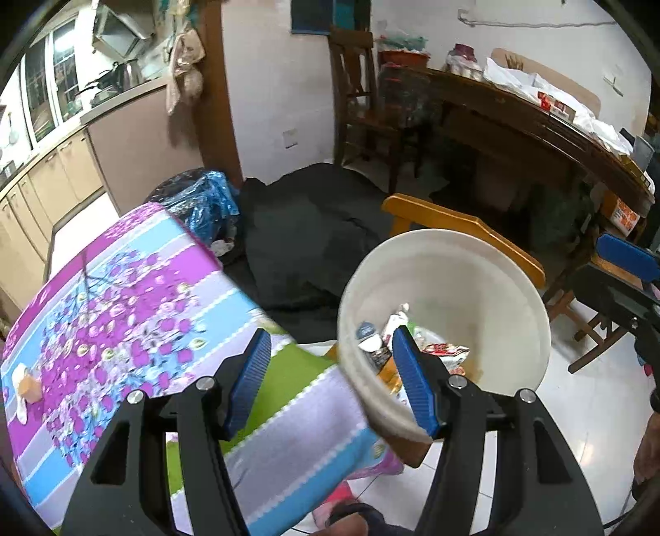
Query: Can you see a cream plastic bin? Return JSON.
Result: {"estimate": true}
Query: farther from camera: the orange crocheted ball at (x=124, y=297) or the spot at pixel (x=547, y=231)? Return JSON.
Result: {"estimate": null}
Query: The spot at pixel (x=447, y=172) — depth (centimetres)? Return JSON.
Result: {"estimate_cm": 135.9}
